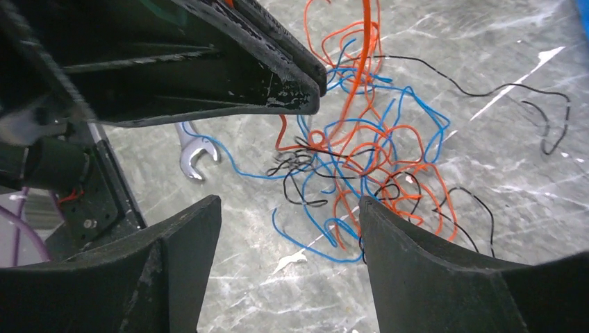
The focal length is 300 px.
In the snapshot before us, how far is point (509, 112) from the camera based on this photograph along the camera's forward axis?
0.860ft

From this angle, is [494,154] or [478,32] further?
[478,32]

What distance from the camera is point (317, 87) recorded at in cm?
10.2

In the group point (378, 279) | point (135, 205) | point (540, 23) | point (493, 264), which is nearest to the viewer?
point (493, 264)

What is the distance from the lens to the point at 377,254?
111 mm

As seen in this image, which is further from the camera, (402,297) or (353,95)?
(353,95)

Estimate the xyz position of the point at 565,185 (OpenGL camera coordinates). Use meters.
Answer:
(0.212, -0.016, -0.238)

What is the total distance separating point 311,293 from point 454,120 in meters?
0.21

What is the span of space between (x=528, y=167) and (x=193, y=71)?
0.27m

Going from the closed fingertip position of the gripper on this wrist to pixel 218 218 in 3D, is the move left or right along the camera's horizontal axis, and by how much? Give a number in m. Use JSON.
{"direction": "left", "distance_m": 0.033}

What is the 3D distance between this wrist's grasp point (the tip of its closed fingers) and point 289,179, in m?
0.16

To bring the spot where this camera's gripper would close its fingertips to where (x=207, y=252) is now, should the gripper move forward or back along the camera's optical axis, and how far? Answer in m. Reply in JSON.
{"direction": "back", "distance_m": 0.023}

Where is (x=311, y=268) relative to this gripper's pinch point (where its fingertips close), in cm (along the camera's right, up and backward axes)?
(1.7, -7.7, -13.1)

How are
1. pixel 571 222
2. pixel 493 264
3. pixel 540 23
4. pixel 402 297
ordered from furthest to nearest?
pixel 540 23 > pixel 571 222 > pixel 402 297 > pixel 493 264

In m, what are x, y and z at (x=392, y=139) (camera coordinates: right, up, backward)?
(0.088, 0.024, -0.287)

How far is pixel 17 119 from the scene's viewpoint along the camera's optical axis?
0.300ft

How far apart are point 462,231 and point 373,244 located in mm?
175

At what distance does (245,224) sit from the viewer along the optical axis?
31.0 centimetres

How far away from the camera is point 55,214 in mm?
388

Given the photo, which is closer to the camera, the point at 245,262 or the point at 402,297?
the point at 402,297

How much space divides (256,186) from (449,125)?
0.20m

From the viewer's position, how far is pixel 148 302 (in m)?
0.08

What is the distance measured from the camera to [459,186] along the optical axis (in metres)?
0.26

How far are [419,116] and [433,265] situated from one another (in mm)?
244

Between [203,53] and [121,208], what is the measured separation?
329mm

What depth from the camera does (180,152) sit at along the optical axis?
356mm

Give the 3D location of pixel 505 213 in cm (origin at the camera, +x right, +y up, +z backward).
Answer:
(16.9, -4.0, -24.5)
